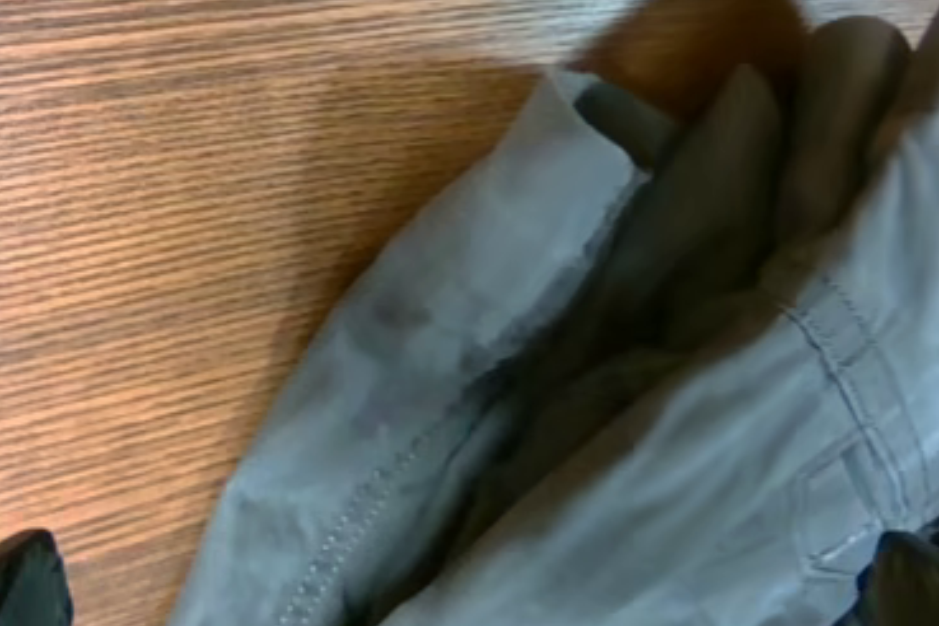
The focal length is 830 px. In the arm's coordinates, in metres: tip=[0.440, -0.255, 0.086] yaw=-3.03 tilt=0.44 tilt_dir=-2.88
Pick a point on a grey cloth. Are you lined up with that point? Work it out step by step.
Grey cloth: pixel (586, 522)
Going straight down, the gripper lands at: (276, 279)
Gap right in the picture ≈ 0.045 m
Gap up in the picture ≈ -0.038 m
Picture right, in the arm's axes = (cos(yaw), sin(yaw)) = (cos(-3.03), sin(-3.03)) = (-0.994, -0.111)
Picture up, in the arm's axes = (-sin(yaw), cos(yaw)) = (0.111, -0.994)
Move = gap right · picture right + gap up · picture up = 0.045 · (-0.994, -0.111) + (-0.038) · (0.111, -0.994) = (-0.049, 0.033) m
Goal = tip + move = (0.440, -0.255) + (-0.049, 0.033) = (0.391, -0.222) m
Distance to move = √((-0.049)² + 0.033²) = 0.059 m
Lined up (within 0.02 m)? 0.059 ≥ 0.02, so no
